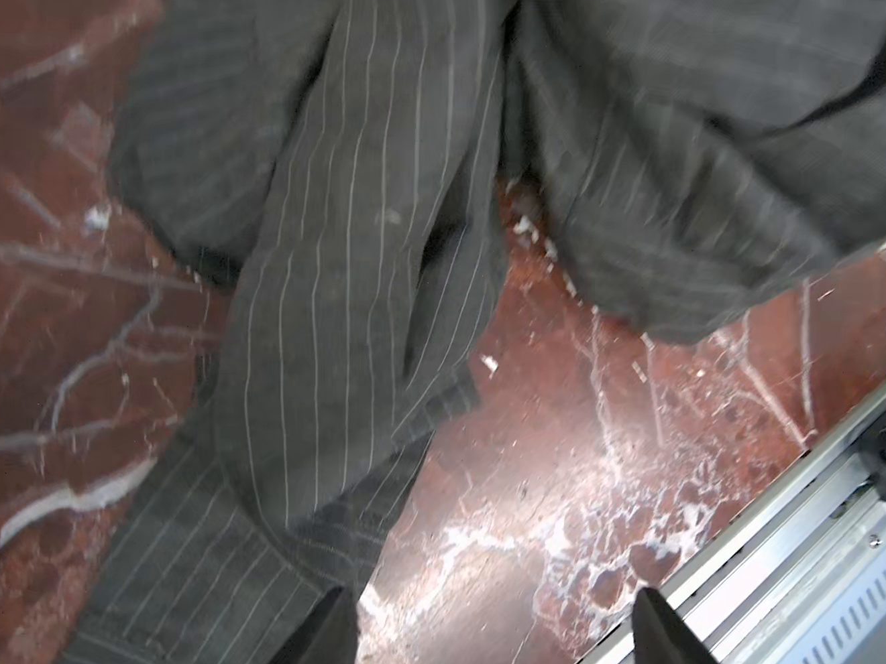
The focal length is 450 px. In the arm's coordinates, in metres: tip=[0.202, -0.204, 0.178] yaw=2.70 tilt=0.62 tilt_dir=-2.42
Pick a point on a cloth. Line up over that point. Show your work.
Cloth: pixel (715, 100)
Going straight down, the gripper lands at: (408, 483)
Error right in the picture ≈ 0.098 m
Error up in the picture ≈ 0.148 m
Picture right, in the arm's axes = (cos(yaw), sin(yaw)) = (cos(2.70), sin(2.70)) = (-0.904, 0.427)
Picture up, in the arm's axes = (-sin(yaw), cos(yaw)) = (-0.427, -0.904)
Move = error right * picture right + error up * picture up = 0.098 * (-0.904, 0.427) + 0.148 * (-0.427, -0.904) = (-0.152, -0.092) m
Goal = tip + move = (0.202, -0.204) + (-0.152, -0.092) = (0.050, -0.296) m
Length of the move = sqrt((-0.152)^2 + (-0.092)^2) = 0.178 m
Lined up before moving (within 0.02 m)? 0.178 >= 0.02, so no
